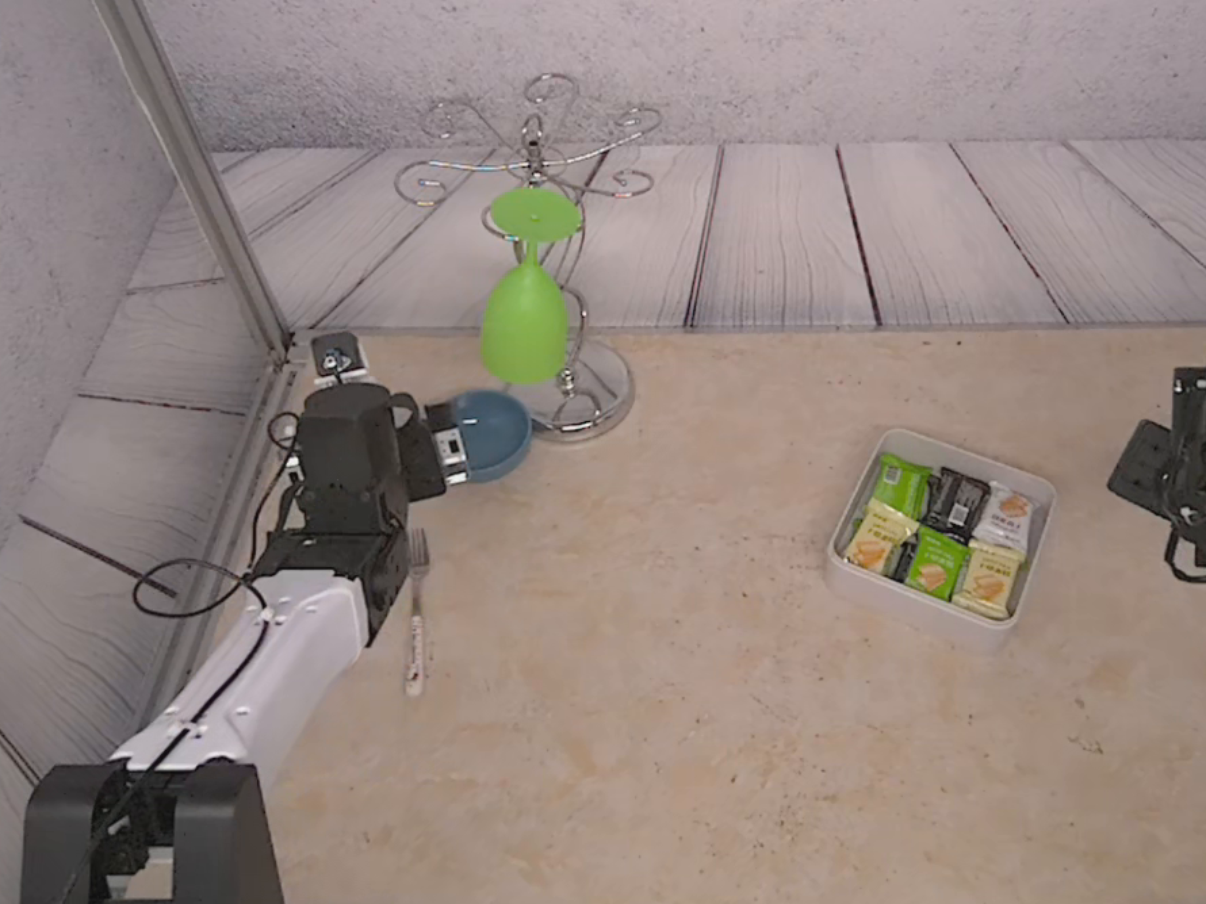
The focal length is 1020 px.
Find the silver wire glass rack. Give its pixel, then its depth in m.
(585, 401), 1.195 m
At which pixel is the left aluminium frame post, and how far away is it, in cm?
(165, 91), 99.9 cm
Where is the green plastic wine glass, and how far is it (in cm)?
(523, 332), 91.6 cm
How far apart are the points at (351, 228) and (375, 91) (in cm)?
18.7
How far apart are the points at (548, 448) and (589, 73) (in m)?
0.402
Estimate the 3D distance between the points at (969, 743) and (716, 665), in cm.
23.7
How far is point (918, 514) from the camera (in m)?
1.039
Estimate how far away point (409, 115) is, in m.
1.053
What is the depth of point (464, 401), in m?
1.079
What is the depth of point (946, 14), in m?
0.976
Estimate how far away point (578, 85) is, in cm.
102.8
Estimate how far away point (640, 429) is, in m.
1.148
